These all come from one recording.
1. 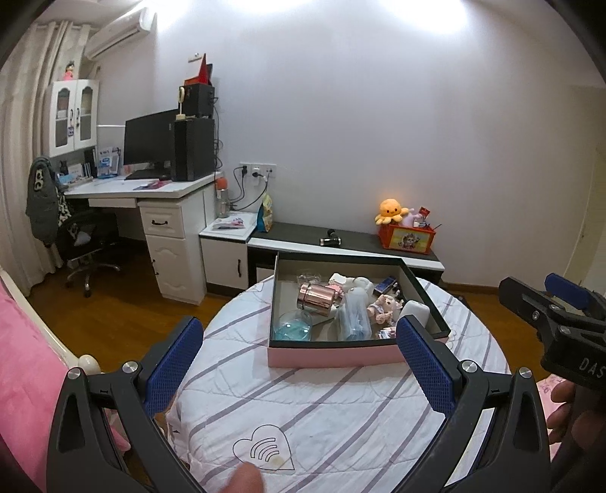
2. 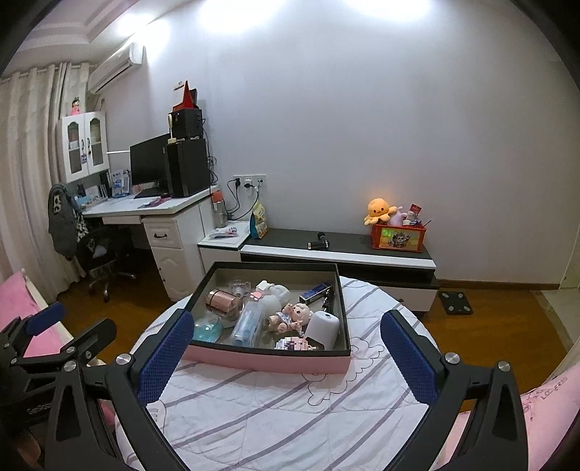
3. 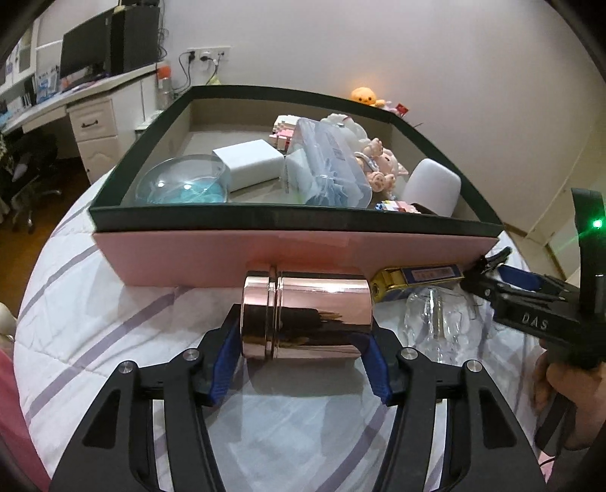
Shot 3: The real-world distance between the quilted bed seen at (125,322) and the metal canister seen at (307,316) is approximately 0.1 metres.
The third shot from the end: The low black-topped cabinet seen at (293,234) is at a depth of 1.4 metres.
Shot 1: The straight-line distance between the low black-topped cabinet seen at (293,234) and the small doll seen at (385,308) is 1.1 metres.
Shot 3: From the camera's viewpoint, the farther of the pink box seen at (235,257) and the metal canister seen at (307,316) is the pink box.
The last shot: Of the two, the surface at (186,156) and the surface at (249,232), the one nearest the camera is the surface at (249,232).
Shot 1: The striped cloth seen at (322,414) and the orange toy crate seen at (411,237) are 1.3 metres apart.
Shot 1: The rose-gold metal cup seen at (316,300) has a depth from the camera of 0.3 metres.
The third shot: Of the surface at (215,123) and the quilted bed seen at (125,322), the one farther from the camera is the surface at (215,123).
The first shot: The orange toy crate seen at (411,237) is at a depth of 1.3 metres.
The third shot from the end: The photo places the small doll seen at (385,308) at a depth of 0.4 metres.
